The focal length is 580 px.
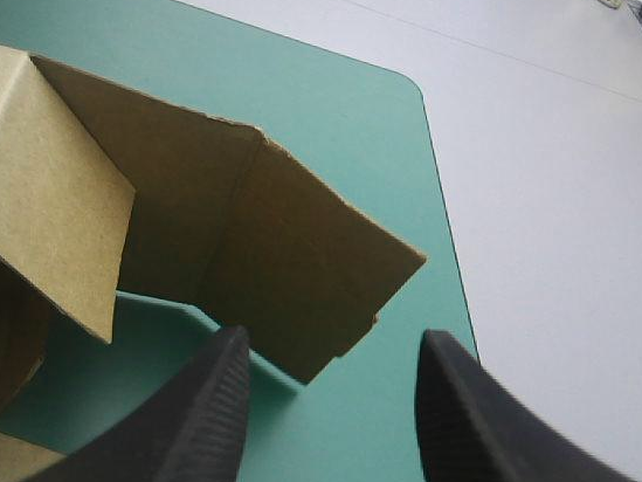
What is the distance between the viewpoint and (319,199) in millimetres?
270

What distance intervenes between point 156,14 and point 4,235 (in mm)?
424

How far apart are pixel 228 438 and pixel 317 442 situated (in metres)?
0.285

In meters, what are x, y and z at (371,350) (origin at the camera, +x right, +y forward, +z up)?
(0.037, 0.428, -0.080)

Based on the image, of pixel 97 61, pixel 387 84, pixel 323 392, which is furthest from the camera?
pixel 387 84

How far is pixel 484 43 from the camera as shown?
805mm

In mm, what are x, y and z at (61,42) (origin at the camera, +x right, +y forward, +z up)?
(-227, 506, 174)

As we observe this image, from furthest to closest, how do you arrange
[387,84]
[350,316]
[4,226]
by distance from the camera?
1. [387,84]
2. [350,316]
3. [4,226]

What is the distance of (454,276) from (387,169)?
12.5 cm

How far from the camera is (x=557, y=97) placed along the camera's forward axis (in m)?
0.780

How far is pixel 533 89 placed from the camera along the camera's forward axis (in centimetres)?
76.9

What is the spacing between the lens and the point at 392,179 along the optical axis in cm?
54.9

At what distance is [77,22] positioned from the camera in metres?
0.526

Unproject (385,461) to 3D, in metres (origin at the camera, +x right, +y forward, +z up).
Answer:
(0.042, 0.381, -0.142)

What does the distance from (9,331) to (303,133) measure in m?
0.298

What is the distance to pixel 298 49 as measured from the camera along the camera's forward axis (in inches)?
24.40

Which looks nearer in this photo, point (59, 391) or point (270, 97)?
point (59, 391)

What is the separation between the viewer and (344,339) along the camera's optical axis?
0.328m

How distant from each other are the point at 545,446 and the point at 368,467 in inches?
12.50

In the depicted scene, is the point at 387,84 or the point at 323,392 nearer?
the point at 323,392

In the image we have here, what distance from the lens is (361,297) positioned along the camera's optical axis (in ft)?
0.978

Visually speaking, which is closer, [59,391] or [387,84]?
[59,391]
